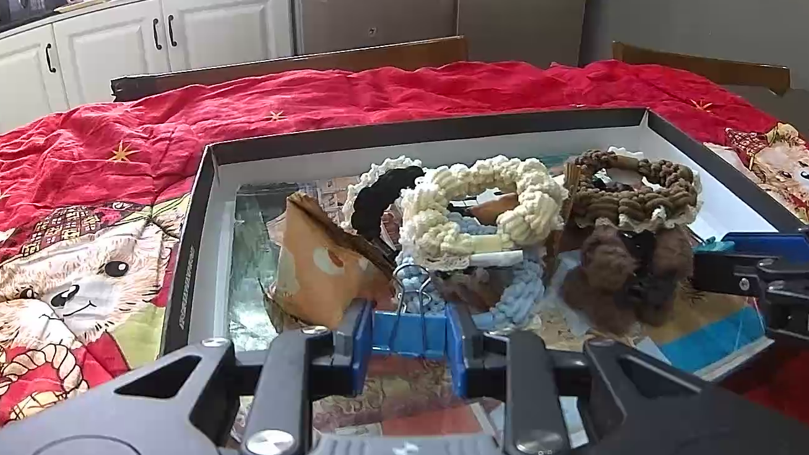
The light blue scrunchie @ (512, 289) doesn't move. Which way, right or left, does the tan paper packet @ (323, 267) need to travel in the image to reach it? Right.
If the robot picked up the cream scrunchie @ (493, 202), which horizontal direction would it need to carry it to reach the tan paper packet @ (323, 267)? Left.
With the blue binder clip @ (411, 330) as the fixed target, is the cream scrunchie @ (493, 202) moved down or up in the image? Down.
